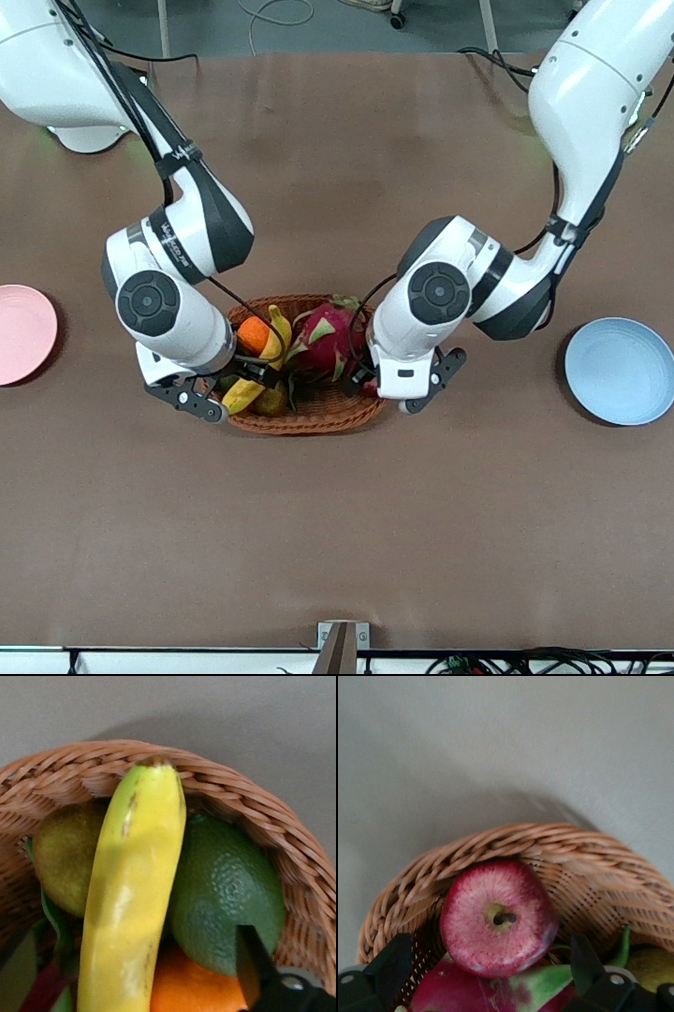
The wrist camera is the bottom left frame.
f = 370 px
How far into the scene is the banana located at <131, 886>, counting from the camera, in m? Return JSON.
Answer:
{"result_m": 0.157}
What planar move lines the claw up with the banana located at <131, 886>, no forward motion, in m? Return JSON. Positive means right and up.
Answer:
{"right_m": -0.001, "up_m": 0.024}
